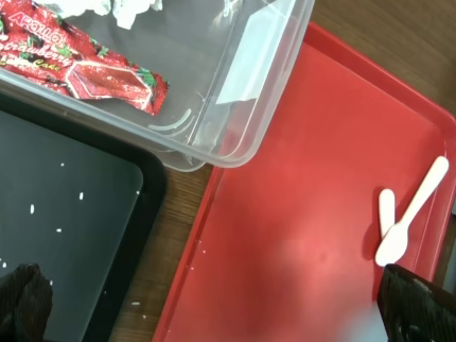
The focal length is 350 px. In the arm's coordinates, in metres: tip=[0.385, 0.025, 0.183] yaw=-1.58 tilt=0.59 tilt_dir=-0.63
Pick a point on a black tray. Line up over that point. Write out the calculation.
Black tray: pixel (29, 139)
Spot straight below the gripper: (125, 205)
Offset right in the picture ≈ -0.069 m
Offset up in the picture ≈ 0.049 m
Picture right, in the arm's axes = (cos(yaw), sin(yaw)) = (cos(-1.58), sin(-1.58)) = (-0.009, -1.000)
Picture up, in the arm's axes = (-sin(yaw), cos(yaw)) = (1.000, -0.009)
Move = offset right × picture right + offset up × picture up = -0.069 × (-0.009, -1.000) + 0.049 × (1.000, -0.009) = (0.050, 0.069) m
New position = tip + move = (0.385, 0.025) + (0.050, 0.069) = (0.435, 0.094) m
Length of the move = √(0.050² + 0.069²) = 0.085 m
Already lined up (within 0.02 m)? 0.085 ≥ 0.02, so no
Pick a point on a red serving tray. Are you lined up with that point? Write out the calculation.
Red serving tray: pixel (279, 274)
Spot straight below the gripper: (125, 205)
Offset right in the picture ≈ 0.145 m
Offset up in the picture ≈ -0.071 m
Picture right, in the arm's axes = (cos(yaw), sin(yaw)) = (cos(-1.58), sin(-1.58)) = (-0.009, -1.000)
Picture up, in the arm's axes = (-sin(yaw), cos(yaw)) = (1.000, -0.009)
Move = offset right × picture right + offset up × picture up = 0.145 × (-0.009, -1.000) + (-0.071) × (1.000, -0.009) = (-0.072, -0.144) m
New position = tip + move = (0.385, 0.025) + (-0.072, -0.144) = (0.313, -0.119) m
Length of the move = √((-0.072)² + (-0.144)²) = 0.161 m
Lined up (within 0.02 m)? 0.161 ≥ 0.02, so no
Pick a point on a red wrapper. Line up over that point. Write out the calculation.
Red wrapper: pixel (19, 37)
Spot straight below the gripper: (125, 205)
Offset right in the picture ≈ -0.075 m
Offset up in the picture ≈ 0.118 m
Picture right, in the arm's axes = (cos(yaw), sin(yaw)) = (cos(-1.58), sin(-1.58)) = (-0.009, -1.000)
Picture up, in the arm's axes = (-sin(yaw), cos(yaw)) = (1.000, -0.009)
Move = offset right × picture right + offset up × picture up = -0.075 × (-0.009, -1.000) + 0.118 × (1.000, -0.009) = (0.119, 0.074) m
New position = tip + move = (0.385, 0.025) + (0.119, 0.074) = (0.504, 0.099) m
Length of the move = √(0.119² + 0.074²) = 0.140 m
Already lined up (within 0.02 m)? 0.140 ≥ 0.02, so no
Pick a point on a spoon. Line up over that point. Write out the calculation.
Spoon: pixel (391, 249)
Spot straight below the gripper: (125, 205)
Offset right in the picture ≈ 0.276 m
Offset up in the picture ≈ -0.054 m
Picture right, in the arm's axes = (cos(yaw), sin(yaw)) = (cos(-1.58), sin(-1.58)) = (-0.009, -1.000)
Picture up, in the arm's axes = (-sin(yaw), cos(yaw)) = (1.000, -0.009)
Move = offset right × picture right + offset up × picture up = 0.276 × (-0.009, -1.000) + (-0.054) × (1.000, -0.009) = (-0.056, -0.276) m
New position = tip + move = (0.385, 0.025) + (-0.056, -0.276) = (0.329, -0.251) m
Length of the move = √((-0.056)² + (-0.276)²) = 0.282 m
Already lined up (within 0.02 m)? 0.282 ≥ 0.02, so no
